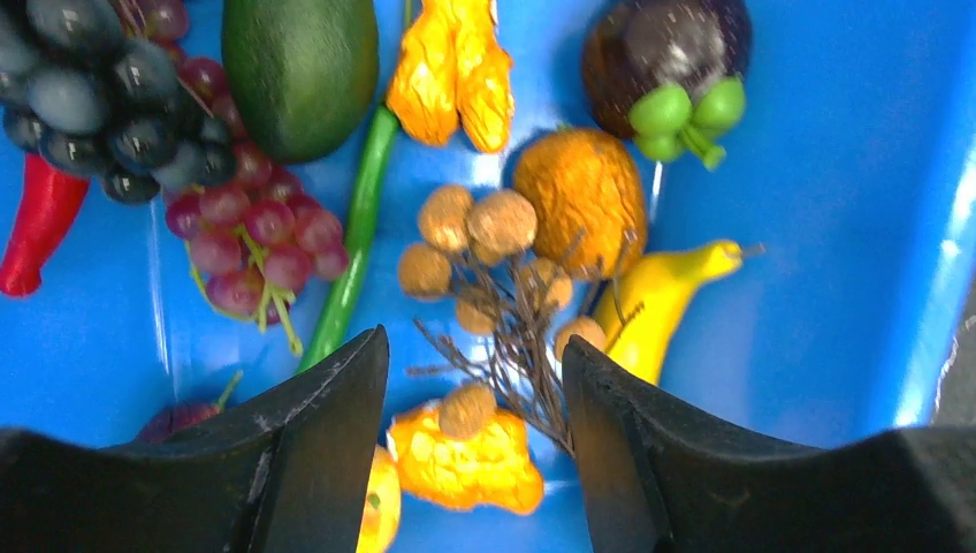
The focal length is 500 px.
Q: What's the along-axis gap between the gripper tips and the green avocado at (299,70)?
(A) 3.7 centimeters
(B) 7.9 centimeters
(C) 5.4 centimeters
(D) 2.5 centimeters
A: B
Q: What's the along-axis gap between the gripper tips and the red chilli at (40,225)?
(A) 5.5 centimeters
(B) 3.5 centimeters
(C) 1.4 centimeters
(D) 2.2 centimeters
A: B
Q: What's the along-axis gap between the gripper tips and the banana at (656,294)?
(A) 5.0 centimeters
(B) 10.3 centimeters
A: A
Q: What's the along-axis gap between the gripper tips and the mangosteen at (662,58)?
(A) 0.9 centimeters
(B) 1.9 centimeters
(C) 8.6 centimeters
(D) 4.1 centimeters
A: C
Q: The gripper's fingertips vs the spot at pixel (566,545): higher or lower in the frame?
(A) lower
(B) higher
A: B
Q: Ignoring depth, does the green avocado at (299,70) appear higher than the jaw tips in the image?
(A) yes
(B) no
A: A
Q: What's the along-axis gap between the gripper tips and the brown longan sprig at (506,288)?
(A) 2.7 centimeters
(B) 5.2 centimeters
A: B
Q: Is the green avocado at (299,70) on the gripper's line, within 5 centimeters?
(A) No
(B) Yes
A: A
